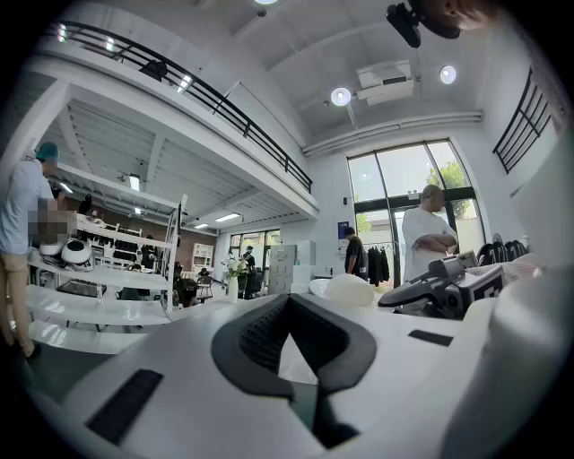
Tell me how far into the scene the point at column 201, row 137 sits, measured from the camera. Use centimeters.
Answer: The point at column 201, row 137 has a depth from the camera of 132.2cm.
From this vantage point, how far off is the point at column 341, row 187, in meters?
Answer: The estimated depth of the point at column 341, row 187 from the camera is 3.690m.
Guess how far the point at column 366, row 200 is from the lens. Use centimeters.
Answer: Looking through the camera, the point at column 366, row 200 is about 340.3cm away.
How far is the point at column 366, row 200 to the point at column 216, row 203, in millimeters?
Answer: The distance separating the point at column 366, row 200 and the point at column 216, row 203 is roughly 4281mm.
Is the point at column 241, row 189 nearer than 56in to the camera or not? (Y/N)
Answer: N
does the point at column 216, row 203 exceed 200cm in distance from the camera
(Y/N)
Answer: Y
